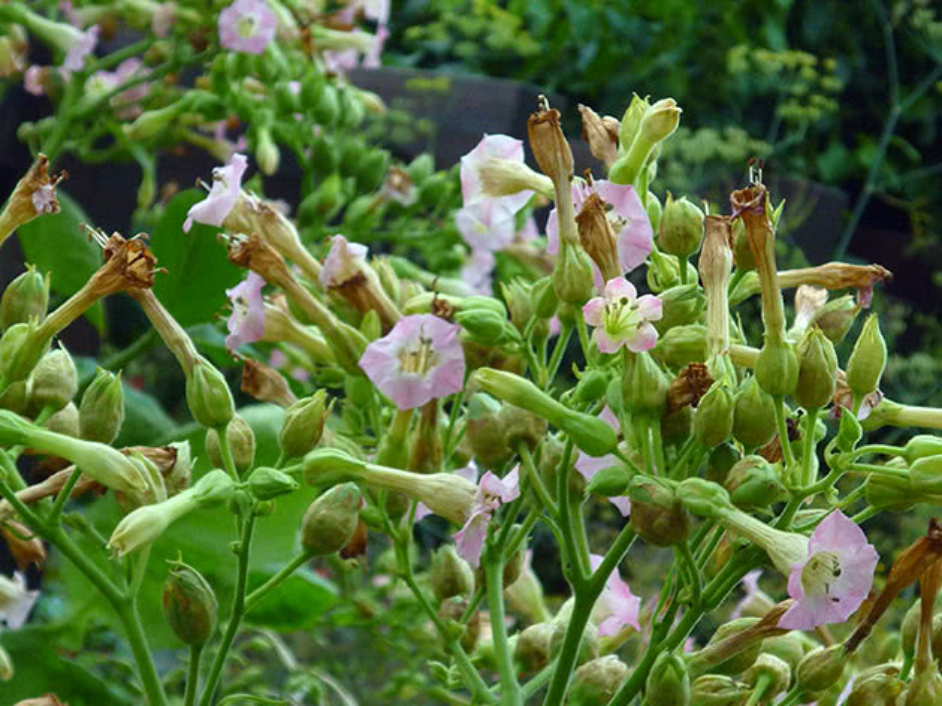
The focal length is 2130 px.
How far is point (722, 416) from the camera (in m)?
0.468
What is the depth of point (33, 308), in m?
0.526
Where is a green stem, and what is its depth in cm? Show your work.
Position in the image: (277, 579)
Edge pixels: (245, 606), (310, 552)
Size in pixels = sqrt((310 - 245)^2 + (606 - 552)^2) = 85 px
Actual size ≈ 1.9 cm
Depth = focal length * actual size / size in pixels = 2130 * 1.9 / 85 = 47.6 cm
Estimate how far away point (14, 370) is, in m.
0.499
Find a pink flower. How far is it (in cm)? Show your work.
Position in the image: (830, 575)
Edge pixels: (803, 628), (856, 525)
Size in pixels = sqrt((856 - 803)^2 + (628 - 525)^2) = 116 px
Actual size ≈ 2.5 cm
Depth = focal length * actual size / size in pixels = 2130 * 2.5 / 116 = 45.9 cm
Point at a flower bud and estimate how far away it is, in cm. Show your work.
Position in the image: (549, 410)
Edge pixels: (477, 370), (615, 446)
Size in pixels = sqrt((615 - 477)^2 + (446 - 370)^2) = 158 px
Actual size ≈ 3.6 cm
Depth = focal length * actual size / size in pixels = 2130 * 3.6 / 158 = 48.5 cm
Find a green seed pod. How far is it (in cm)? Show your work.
Position in the image: (189, 605)
Edge pixels: (178, 561), (199, 645)
Size in pixels = sqrt((199 - 178)^2 + (645 - 561)^2) = 87 px
Actual size ≈ 2.0 cm
Depth = focal length * actual size / size in pixels = 2130 * 2.0 / 87 = 49.0 cm
